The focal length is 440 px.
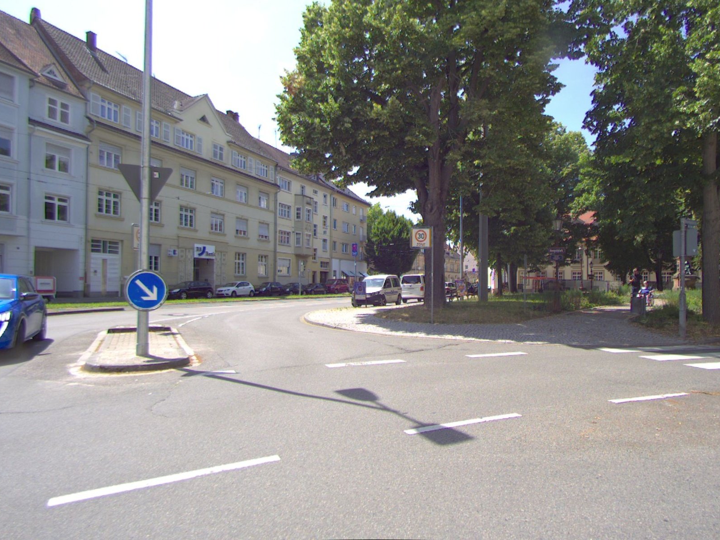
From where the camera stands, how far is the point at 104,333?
10.2 meters

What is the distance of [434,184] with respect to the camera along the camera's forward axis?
631 inches

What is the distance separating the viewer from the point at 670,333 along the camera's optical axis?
40.6ft

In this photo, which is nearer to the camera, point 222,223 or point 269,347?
point 269,347

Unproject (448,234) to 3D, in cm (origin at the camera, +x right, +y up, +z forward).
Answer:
(609, 232, 3018)

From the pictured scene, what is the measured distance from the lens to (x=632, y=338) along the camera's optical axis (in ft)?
37.3

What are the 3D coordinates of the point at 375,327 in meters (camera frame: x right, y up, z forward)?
(0.47, -1.60, 12.78)

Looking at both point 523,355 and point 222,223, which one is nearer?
point 523,355

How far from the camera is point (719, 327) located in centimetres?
1303

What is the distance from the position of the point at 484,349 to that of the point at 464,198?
58.3 feet

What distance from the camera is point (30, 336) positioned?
9.65m

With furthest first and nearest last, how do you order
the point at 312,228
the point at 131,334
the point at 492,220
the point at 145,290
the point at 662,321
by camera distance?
the point at 312,228 → the point at 492,220 → the point at 662,321 → the point at 131,334 → the point at 145,290

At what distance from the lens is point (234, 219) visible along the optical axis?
4638 centimetres

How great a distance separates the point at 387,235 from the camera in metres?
65.1

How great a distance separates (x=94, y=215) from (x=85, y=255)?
113 inches

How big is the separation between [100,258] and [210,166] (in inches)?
548

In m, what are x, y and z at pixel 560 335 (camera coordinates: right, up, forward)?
(5.36, -1.66, 11.58)

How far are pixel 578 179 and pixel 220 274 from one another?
114 feet

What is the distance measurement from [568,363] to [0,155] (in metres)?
32.3

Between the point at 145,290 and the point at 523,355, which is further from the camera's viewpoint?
the point at 523,355

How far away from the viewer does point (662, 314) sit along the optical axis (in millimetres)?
15659

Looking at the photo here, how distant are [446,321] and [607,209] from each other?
9.39m

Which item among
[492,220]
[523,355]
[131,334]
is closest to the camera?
[523,355]
